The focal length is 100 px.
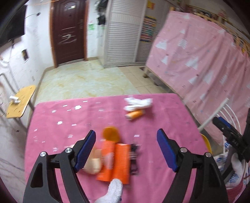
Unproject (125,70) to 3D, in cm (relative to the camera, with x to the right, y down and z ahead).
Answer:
(-1.6, -78.9, 199.9)

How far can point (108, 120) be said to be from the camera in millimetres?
262

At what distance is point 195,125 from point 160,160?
0.21 metres

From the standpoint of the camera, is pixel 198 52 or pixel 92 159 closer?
pixel 92 159

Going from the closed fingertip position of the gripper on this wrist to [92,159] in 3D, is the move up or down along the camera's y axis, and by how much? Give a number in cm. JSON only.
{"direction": "down", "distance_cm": 6.6}

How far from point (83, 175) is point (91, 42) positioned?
2.53 metres

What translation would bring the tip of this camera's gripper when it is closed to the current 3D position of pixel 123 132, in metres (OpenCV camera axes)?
(-0.007, 0.032, 0.115)

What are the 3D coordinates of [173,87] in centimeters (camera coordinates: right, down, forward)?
(73.2, -29.9, 133.1)

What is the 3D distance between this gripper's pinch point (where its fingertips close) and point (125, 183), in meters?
0.12

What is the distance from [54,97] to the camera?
1.23m

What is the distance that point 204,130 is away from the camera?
1.06m

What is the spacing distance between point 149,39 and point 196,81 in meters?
1.60

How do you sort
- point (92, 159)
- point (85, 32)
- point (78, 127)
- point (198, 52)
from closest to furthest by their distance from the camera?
point (92, 159) → point (78, 127) → point (198, 52) → point (85, 32)

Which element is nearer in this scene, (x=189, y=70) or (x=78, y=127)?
(x=78, y=127)

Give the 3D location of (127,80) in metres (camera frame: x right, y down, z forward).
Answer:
(0.027, -0.487, 1.748)

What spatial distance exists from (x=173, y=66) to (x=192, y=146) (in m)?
1.35

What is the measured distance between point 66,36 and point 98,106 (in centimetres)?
237.5

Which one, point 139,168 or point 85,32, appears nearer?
point 139,168

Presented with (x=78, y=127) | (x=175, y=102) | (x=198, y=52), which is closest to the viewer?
(x=78, y=127)

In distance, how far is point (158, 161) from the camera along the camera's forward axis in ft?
0.66

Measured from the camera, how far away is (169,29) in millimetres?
1071

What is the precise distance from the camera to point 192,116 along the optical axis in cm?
116.9

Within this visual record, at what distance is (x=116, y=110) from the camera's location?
11.30 inches

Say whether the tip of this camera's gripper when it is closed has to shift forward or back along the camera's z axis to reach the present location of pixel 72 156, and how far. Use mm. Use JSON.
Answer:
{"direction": "back", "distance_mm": 66}

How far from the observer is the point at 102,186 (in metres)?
0.15

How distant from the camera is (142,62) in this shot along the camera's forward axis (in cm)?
230.1

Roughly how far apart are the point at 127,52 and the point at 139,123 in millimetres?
2061
